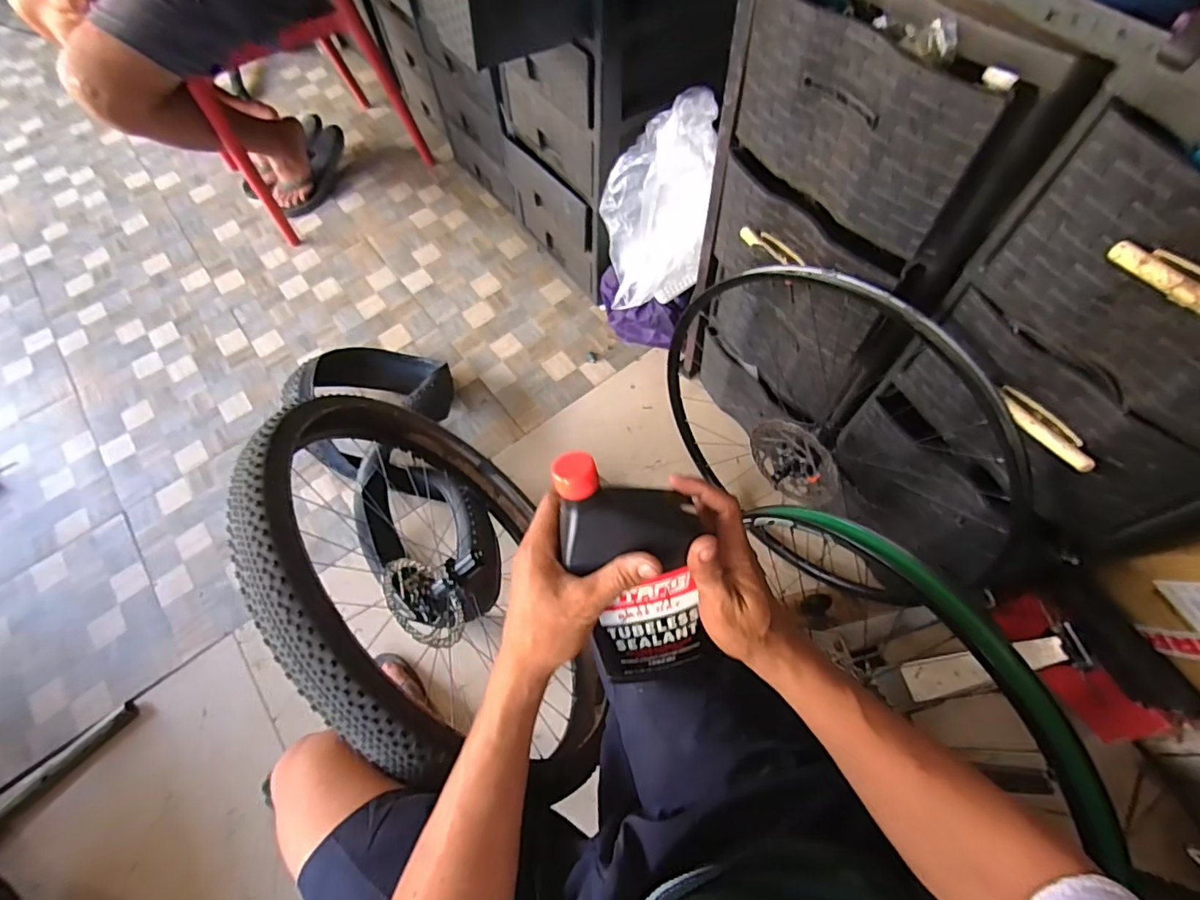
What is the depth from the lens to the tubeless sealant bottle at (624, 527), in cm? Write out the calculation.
Edge pixels: (591, 455), (615, 682)
True span across the line of sight ~ 18.6 cm
Apparent span = sqrt((615 - 591)**2 + (682 - 455)**2) = 228 px
Focal length ~ 560 px
Distance = focal length * true span / apparent span = 560 * 18.6 / 228 = 45.7 cm
